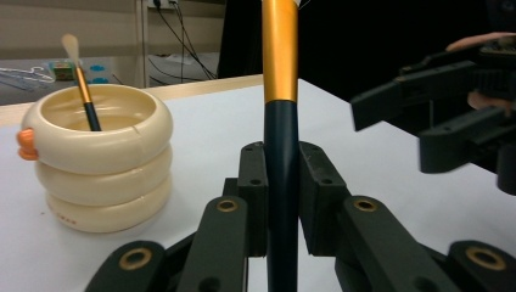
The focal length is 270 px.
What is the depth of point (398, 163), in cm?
41.7
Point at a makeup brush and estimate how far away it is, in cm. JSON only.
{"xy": [71, 43], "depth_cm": 21.1}
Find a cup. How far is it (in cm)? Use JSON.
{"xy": [102, 169], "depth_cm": 18.1}
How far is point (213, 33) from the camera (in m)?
1.787
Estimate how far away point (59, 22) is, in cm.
125.0
